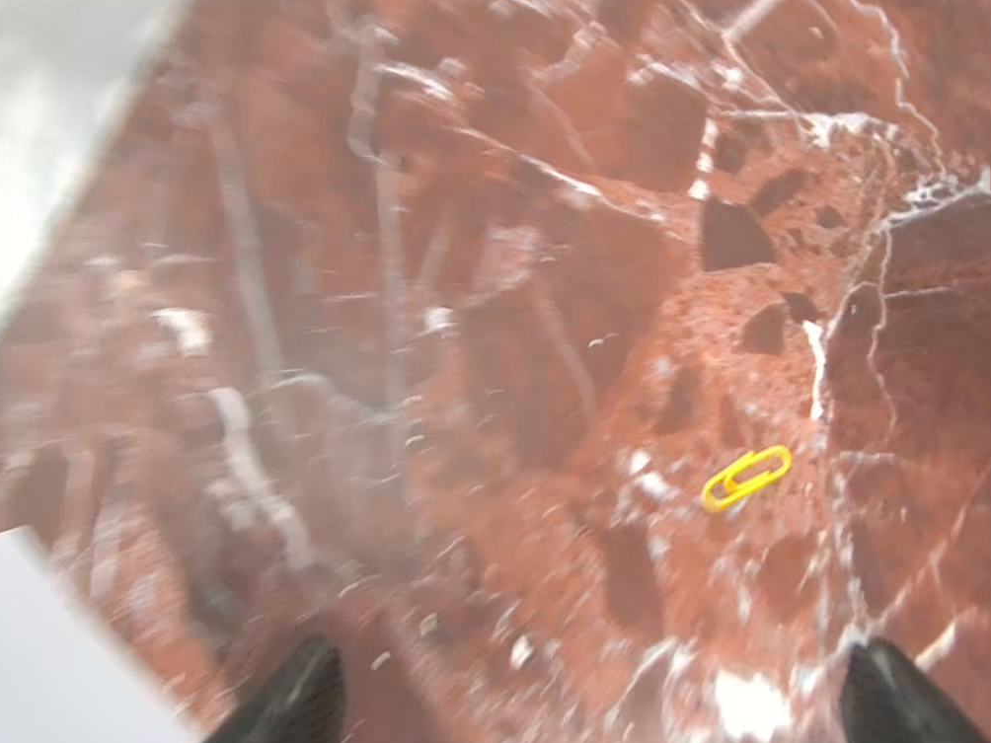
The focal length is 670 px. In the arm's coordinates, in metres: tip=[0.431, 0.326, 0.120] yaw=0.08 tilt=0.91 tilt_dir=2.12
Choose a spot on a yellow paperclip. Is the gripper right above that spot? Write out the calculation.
Yellow paperclip: pixel (725, 482)
Going straight down, the gripper lands at: (790, 600)
Gap right in the picture ≈ -0.017 m
Gap up in the picture ≈ 0.030 m
Picture right, in the arm's axes = (cos(yaw), sin(yaw)) = (cos(0.08), sin(0.08)) = (0.997, 0.080)
Picture up, in the arm's axes = (-sin(yaw), cos(yaw)) = (-0.080, 0.997)
Move = gap right × picture right + gap up × picture up = -0.017 × (0.997, 0.080) + 0.030 × (-0.080, 0.997) = (-0.019, 0.029) m
Goal = tip + move = (0.431, 0.326) + (-0.019, 0.029) = (0.412, 0.355) m
Length of the move = √((-0.019)² + 0.029²) = 0.035 m
Lined up (within 0.02 m)? 0.035 ≥ 0.02, so no
